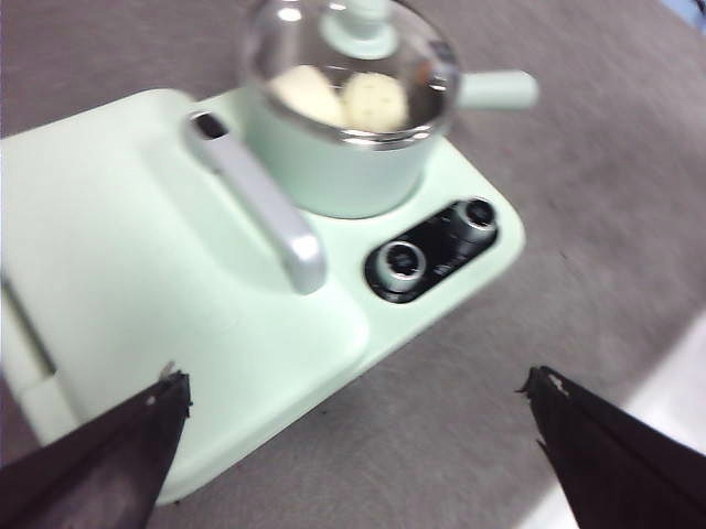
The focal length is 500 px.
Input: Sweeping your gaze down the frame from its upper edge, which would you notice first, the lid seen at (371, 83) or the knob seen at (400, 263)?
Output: the lid
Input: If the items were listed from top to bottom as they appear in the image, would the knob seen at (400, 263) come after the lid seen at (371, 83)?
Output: yes
